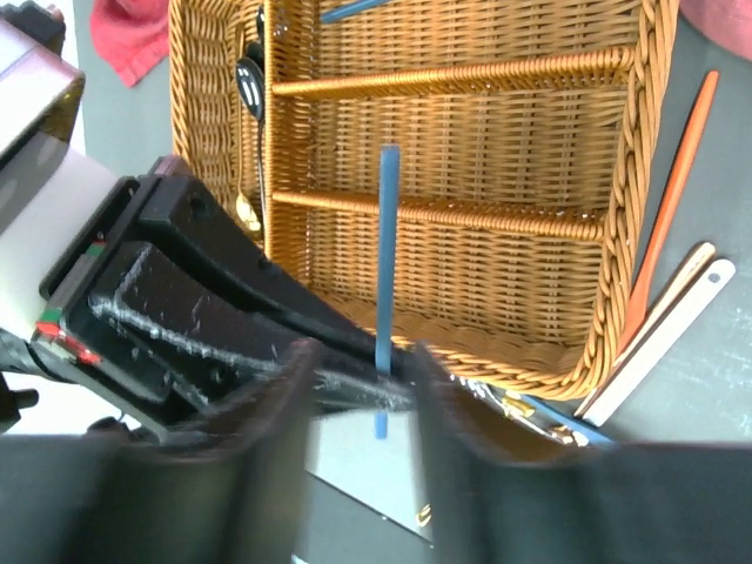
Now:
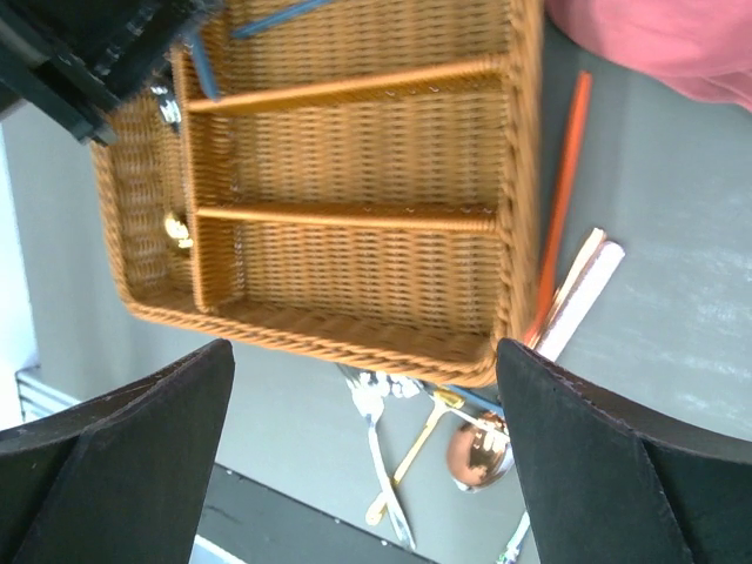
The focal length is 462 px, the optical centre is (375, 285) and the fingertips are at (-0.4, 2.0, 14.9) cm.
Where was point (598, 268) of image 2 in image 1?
[702, 285]
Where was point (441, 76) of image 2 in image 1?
[551, 69]
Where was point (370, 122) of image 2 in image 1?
[457, 114]
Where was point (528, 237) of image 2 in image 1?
[634, 247]
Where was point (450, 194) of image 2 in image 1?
[540, 195]
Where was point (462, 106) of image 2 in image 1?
[561, 102]
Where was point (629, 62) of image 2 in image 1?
out of view
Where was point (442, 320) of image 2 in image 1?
[519, 325]
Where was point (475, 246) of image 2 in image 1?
[562, 251]
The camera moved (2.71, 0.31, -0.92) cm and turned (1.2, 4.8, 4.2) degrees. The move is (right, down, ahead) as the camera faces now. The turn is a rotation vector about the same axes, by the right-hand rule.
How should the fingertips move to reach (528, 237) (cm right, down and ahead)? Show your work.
Match in image 1: (634, 247)
Lens distortion: small
Corrected for the turn = (634, 247) rotated by (-1.2, -4.8, -4.2) degrees = (582, 241)
Shift in x = 582 − 528 = 54 px
Pixels from centre = 582 − 375 = 207 px
Depth = (focal length × move right − pixels from centre × move ahead) / shift = (462 × 2.71 − 207 × (-0.92)) / 54 = (1252.02 − (-190.44)) / 54 = 1442.46 / 54 = 26.7 cm
Right of the camera = (x − centre x) × depth / focal length = (528 − 375) × 26.7 / 462 = 8.8 cm
Down from the camera = (y − centre y) × depth / focal length = (237 − 285) × 26.7 / 462 = -2.8 cm
Offset = (right, down, depth) − fingertips = (8.8, -2.8, 26.7) − (-0.4, 2.0, 14.9) = (9.2, -4.8, 11.8) cm
Between the fingers? no
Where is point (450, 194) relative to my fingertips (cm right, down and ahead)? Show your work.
Match in image 1: (540, 195)
Lens distortion: small
Corrected for the turn = (540, 195) rotated by (-1.2, -4.8, -4.2) degrees = (491, 197)
Shift in x = 491 − 450 = 41 px
Pixels from centre = 491 − 375 = 116 px
Depth = (focal length × move right − pixels from centre × move ahead) / shift = (462 × 2.71 − 116 × (-0.92)) / 41 = (1252.02 − (-106.72)) / 41 = 1358.74 / 41 = 33.1 cm
Right of the camera = (x − centre x) × depth / focal length = (450 − 375) × 33.1 / 462 = 5.4 cm
Down from the camera = (y − centre y) × depth / focal length = (194 − 285) × 33.1 / 462 = -6.5 cm
Offset = (right, down, depth) − fingertips = (5.4, -6.5, 33.1) − (-0.4, 2.0, 14.9) = (5.8, -8.5, 18.2) cm
Between the fingers? no
